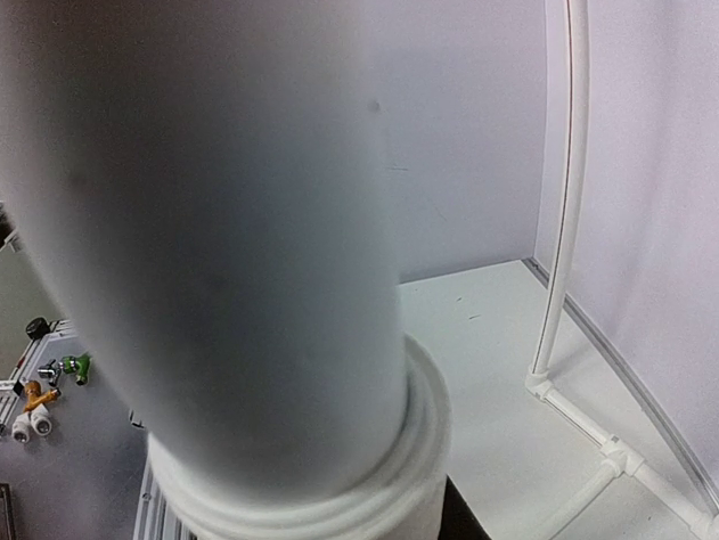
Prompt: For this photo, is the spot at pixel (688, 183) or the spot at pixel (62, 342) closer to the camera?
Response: The spot at pixel (688, 183).

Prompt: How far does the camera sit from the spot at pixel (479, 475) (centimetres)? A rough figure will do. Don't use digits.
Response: Forty-seven centimetres.

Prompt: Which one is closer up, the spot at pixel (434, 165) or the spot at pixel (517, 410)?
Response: The spot at pixel (517, 410).

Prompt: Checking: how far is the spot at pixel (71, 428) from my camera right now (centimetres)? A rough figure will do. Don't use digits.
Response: Fifty-six centimetres.

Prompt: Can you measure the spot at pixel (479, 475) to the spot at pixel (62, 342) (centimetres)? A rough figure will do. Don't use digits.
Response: Ninety-six centimetres.

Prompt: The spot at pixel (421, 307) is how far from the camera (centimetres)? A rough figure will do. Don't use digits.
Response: Seventy-nine centimetres.

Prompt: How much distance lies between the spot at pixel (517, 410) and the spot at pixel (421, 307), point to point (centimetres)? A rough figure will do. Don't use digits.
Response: Thirty centimetres.

